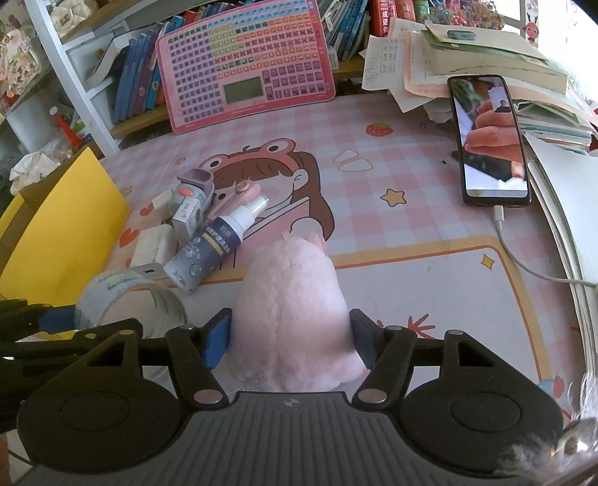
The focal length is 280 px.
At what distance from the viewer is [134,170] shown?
1.449 ft

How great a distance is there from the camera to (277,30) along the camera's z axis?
374 millimetres

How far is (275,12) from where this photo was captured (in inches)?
14.00

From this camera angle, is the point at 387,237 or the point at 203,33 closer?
the point at 387,237

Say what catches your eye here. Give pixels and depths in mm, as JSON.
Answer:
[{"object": "pink plush toy", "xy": [289, 303], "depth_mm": 122}]

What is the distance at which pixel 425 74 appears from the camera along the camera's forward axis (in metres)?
0.269

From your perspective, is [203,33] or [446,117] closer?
[446,117]

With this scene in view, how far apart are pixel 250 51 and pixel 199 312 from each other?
43.5 centimetres

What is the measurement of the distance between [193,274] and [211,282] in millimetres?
24

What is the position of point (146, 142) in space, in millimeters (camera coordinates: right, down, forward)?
(-309, -231, 518)

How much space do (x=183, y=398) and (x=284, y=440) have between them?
2.6cm

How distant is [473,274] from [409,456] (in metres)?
0.201

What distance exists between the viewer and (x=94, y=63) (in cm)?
46.2

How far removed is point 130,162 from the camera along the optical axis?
0.472m

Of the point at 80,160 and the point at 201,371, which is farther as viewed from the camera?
the point at 80,160

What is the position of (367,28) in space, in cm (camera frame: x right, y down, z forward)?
(15.4, -43.1, 40.3)

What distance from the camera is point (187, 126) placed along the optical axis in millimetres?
475

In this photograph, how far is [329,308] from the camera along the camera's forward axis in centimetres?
12.3
